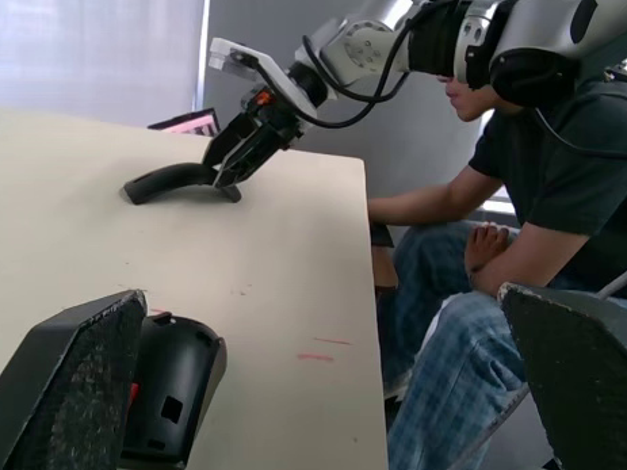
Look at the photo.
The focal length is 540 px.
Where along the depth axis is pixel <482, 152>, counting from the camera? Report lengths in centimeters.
112.9
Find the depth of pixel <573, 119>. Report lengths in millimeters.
836
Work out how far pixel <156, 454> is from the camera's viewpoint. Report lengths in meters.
0.196
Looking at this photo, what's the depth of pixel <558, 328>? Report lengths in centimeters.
8.5
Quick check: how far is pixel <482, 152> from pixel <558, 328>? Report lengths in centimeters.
110.6
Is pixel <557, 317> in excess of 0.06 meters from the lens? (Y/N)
Y
